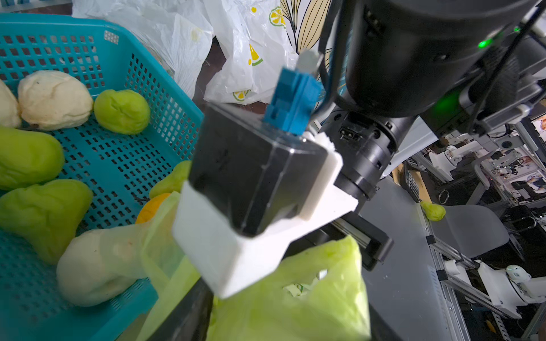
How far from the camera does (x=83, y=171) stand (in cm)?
27.9

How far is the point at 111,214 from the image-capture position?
27.2 cm

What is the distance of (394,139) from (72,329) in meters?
0.304

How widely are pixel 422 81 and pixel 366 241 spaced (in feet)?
0.270

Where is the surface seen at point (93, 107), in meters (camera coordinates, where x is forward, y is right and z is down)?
(0.289, -0.270, -0.089)

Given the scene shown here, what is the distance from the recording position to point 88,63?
1.006 ft

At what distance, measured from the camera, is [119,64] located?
333 millimetres

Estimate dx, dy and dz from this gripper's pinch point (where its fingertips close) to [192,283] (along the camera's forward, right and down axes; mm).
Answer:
(6, -43, 6)

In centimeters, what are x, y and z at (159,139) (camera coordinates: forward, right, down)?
(35.7, -21.0, -5.3)

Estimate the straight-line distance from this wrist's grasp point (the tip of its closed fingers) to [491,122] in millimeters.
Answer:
193

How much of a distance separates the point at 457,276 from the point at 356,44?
0.999 meters

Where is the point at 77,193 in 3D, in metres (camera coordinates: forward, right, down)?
(0.220, -0.225, 0.025)

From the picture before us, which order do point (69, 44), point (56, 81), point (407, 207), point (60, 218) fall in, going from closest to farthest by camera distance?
1. point (60, 218)
2. point (56, 81)
3. point (69, 44)
4. point (407, 207)

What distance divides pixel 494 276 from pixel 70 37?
137.7 cm

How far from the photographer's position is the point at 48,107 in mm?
246

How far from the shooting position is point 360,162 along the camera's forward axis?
132mm

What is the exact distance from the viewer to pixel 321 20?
0.552 meters

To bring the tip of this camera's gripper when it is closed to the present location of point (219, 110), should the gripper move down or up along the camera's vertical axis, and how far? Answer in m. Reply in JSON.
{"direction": "up", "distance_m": 0.065}

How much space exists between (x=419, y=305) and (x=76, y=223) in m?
0.758

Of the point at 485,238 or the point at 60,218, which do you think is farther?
the point at 485,238

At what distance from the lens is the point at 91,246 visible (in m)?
0.197

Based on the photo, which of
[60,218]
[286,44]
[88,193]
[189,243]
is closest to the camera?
[189,243]

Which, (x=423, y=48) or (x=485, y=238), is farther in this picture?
(x=485, y=238)

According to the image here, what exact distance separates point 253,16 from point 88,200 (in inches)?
18.78

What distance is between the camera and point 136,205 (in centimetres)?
29.3

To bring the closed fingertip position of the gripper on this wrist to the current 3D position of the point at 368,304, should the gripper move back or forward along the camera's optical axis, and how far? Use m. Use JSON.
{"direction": "back", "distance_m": 0.022}

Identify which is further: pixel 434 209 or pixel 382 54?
pixel 434 209
